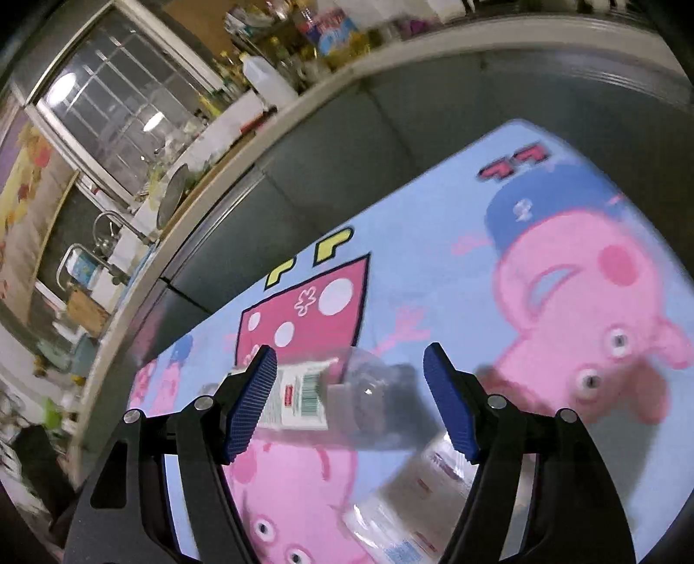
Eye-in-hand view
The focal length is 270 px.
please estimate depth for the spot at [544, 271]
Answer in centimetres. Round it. about 15 centimeters
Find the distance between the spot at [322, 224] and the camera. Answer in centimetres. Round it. about 75 centimeters
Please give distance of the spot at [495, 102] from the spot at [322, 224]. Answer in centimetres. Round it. about 55 centimeters
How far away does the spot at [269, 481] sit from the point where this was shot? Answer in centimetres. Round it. about 19 centimeters
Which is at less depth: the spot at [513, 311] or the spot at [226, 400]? the spot at [226, 400]
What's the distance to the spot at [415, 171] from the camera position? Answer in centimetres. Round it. about 80 centimeters
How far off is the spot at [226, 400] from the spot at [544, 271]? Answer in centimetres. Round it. about 20 centimeters
